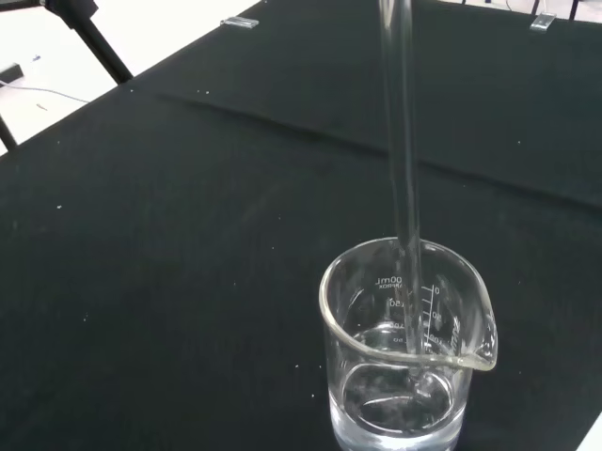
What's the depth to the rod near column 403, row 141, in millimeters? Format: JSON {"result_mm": 471}
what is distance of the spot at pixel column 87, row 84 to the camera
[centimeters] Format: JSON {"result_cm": 218.2}
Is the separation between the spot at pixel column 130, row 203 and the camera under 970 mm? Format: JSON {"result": true}
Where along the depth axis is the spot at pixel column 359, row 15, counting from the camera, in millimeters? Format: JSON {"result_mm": 693}
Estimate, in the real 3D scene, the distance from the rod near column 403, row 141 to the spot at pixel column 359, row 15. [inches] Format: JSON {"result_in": 11.3}
